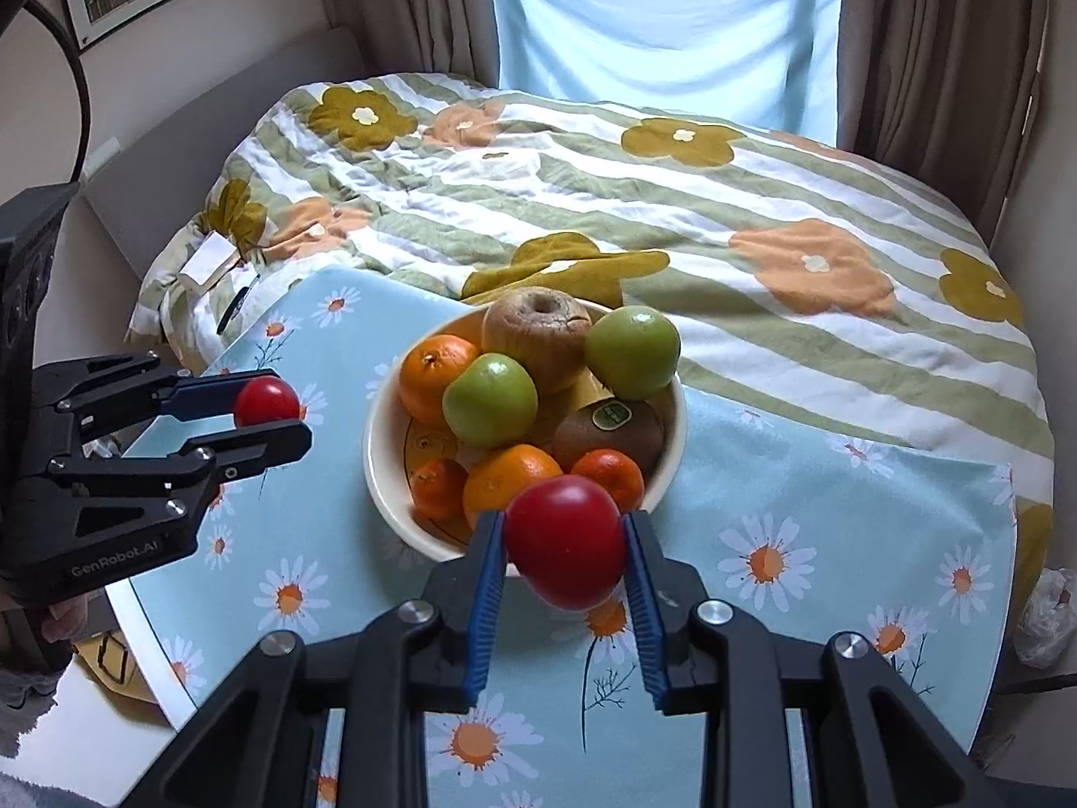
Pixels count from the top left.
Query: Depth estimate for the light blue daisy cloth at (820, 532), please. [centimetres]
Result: Somewhere near 24.5 cm.
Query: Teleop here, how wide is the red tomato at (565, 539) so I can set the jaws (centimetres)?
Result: Something like 2.9 cm.
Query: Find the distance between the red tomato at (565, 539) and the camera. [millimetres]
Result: Looks like 107 mm.
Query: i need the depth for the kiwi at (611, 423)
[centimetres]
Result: About 25.4 cm from the camera.
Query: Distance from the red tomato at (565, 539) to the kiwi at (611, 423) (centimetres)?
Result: Looks like 15.1 cm.
